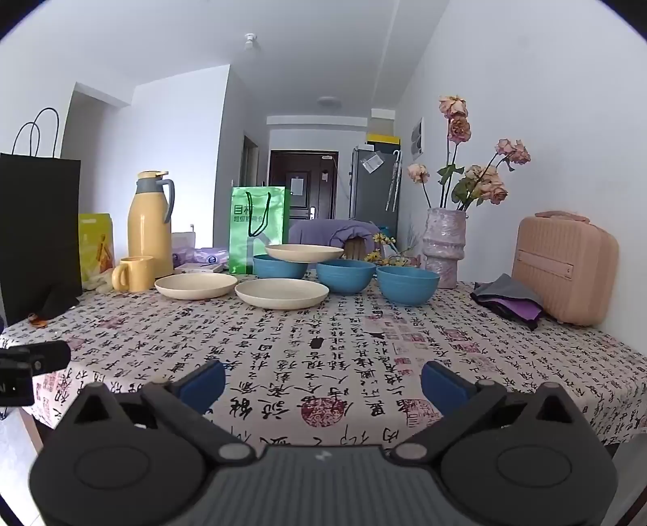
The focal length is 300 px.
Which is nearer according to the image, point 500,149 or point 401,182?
point 500,149

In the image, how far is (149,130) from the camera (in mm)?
2820

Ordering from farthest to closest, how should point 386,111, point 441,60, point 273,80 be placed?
point 386,111 → point 273,80 → point 441,60

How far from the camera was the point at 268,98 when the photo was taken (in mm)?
3760

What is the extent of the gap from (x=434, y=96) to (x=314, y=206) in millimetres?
3549

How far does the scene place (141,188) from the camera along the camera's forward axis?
73.4cm

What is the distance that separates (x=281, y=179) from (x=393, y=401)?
17.835 ft

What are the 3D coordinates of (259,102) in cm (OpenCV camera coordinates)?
(-100.2, -291.7, 390.1)

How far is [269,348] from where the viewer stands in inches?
16.20

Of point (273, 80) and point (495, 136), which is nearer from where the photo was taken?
point (495, 136)

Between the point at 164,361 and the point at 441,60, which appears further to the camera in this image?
the point at 441,60

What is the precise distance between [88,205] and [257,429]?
4.419 m

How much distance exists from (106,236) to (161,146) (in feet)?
9.630

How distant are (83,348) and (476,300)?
83.1 centimetres

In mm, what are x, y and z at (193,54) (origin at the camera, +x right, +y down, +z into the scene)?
(-1421, -2594, 2268)

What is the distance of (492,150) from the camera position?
1.139 meters

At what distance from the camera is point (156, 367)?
12.63 inches

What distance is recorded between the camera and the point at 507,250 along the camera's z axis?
106.3cm

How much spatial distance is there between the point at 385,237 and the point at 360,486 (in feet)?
2.785

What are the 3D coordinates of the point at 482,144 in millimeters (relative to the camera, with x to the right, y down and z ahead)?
(804, -752, 1246)

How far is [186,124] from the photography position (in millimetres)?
2805

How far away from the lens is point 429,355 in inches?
16.08

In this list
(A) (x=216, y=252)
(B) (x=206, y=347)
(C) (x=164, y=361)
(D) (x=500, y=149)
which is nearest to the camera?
(C) (x=164, y=361)
